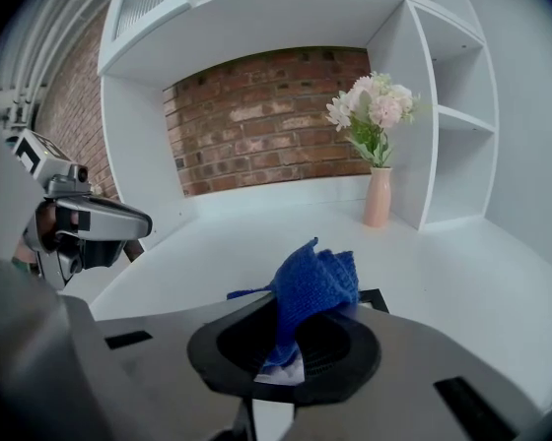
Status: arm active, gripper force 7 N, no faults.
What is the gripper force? 7 N
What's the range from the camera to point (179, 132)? 19.8 inches.
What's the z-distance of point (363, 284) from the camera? 6.9 inches.
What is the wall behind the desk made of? Brick
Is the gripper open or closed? Closed
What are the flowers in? The flowers are in a pink vase.
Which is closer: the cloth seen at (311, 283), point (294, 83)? The cloth seen at (311, 283).
